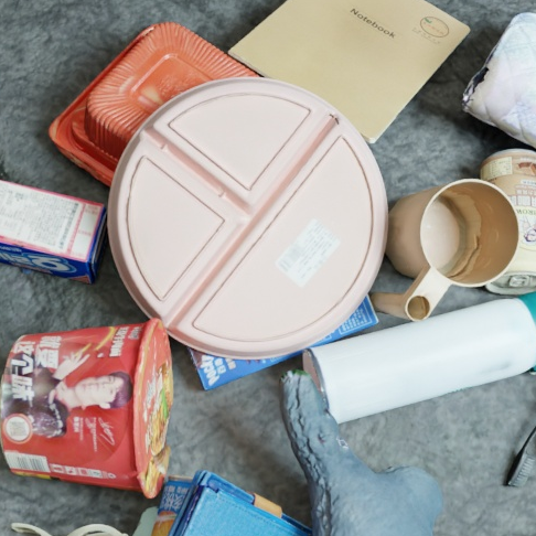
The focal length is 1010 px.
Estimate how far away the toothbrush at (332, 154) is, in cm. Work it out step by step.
Edge pixels: (303, 89), (303, 223)
Real size parallel to the image plane ≈ 12.1 cm
Apparent size = 223 - 89 = 134 px
Depth = focal length * real size / apparent size = 1010 * 12.1 / 134 = 91.2 cm
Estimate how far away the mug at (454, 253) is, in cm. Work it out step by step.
Edge pixels: (387, 248), (517, 248)
Real size parallel to the image plane ≈ 10.7 cm
Apparent size = 517 - 387 = 130 px
Depth = focal length * real size / apparent size = 1010 * 10.7 / 130 = 83.1 cm
